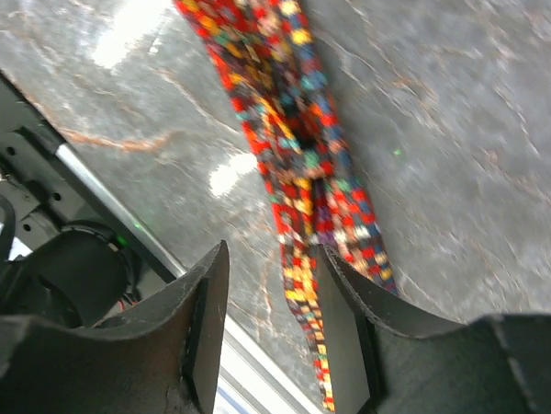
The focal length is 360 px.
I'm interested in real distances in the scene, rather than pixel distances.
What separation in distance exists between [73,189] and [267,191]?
0.134 meters

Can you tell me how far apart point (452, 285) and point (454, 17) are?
162mm

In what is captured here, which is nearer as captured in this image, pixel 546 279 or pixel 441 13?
pixel 441 13

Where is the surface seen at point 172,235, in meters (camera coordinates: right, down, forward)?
(-0.073, 0.020, 0.255)

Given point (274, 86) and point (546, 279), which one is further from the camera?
point (546, 279)

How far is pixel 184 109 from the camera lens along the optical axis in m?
0.219

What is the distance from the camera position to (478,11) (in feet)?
0.582

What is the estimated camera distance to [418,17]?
18.2 centimetres

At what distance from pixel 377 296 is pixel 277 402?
0.832 ft

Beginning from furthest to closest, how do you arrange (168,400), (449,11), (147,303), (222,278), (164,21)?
(164,21) → (449,11) → (222,278) → (147,303) → (168,400)

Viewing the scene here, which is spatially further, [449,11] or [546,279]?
[546,279]

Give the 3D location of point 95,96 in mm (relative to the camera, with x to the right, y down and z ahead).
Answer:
(-113, -69, 224)

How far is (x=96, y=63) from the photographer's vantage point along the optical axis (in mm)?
216

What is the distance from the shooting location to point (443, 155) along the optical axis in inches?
8.13

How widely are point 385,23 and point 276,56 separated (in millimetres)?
59

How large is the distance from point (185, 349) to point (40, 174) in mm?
225

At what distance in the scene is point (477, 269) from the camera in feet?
0.756

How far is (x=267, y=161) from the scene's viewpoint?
0.217m

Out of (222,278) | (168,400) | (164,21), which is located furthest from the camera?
(164,21)

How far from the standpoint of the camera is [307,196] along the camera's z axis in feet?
0.635

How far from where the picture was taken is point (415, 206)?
0.221 meters

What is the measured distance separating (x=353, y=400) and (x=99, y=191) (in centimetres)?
22.7

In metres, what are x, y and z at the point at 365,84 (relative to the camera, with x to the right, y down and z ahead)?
(0.050, -0.068, 0.198)
